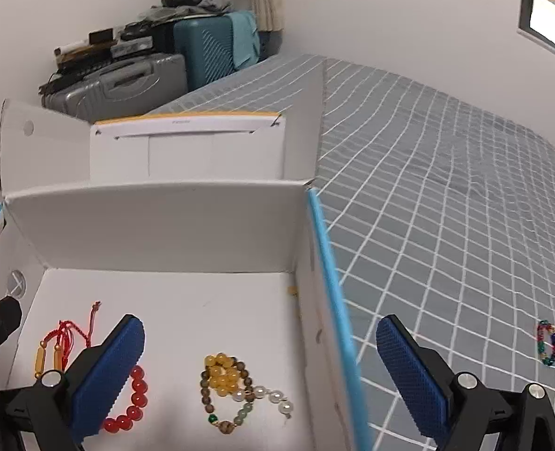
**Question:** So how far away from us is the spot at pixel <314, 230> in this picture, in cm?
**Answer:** 21.5 centimeters

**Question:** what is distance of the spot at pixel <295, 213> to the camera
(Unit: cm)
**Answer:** 26.3 centimeters

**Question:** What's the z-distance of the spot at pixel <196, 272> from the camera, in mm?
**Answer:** 312 millimeters

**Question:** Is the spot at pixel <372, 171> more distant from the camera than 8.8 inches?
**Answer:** yes

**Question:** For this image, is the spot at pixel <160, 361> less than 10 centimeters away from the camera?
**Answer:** no

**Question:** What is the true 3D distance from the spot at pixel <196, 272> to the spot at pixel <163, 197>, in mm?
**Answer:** 106 millimeters

